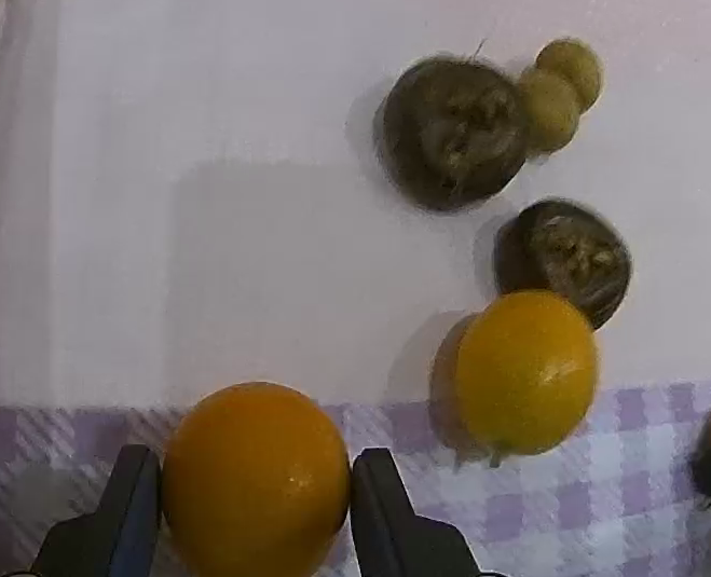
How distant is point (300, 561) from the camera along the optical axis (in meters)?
0.110

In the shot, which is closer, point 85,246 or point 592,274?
point 85,246

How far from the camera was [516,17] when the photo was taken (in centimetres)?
22.0

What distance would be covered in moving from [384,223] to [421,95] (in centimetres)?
3.6

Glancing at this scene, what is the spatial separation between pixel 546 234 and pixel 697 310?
8.6 cm

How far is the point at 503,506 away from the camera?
167mm

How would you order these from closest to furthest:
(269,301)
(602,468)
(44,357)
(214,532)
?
(214,532) < (44,357) < (269,301) < (602,468)

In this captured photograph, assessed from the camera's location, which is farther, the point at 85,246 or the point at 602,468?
the point at 602,468

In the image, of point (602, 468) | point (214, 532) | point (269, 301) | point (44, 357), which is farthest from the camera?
point (602, 468)

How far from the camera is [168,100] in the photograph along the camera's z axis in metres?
0.164

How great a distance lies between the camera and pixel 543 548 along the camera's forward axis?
0.554 feet

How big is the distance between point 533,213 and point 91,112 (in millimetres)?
121

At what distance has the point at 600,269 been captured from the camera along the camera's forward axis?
6.84 inches

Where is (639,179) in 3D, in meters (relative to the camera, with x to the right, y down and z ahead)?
(0.102, -0.038, 0.220)

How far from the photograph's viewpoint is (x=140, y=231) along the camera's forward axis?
0.501ft

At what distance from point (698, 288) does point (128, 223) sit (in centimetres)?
19.2

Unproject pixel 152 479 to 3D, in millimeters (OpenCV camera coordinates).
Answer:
(-35, 34, 109)

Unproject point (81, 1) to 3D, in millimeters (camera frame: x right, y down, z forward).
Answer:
(-75, -82, 163)

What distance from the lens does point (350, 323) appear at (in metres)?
0.166

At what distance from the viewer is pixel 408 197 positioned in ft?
0.597

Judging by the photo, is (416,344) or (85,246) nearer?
(85,246)

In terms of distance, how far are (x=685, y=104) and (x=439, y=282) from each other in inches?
6.06

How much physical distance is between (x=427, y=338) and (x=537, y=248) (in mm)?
38
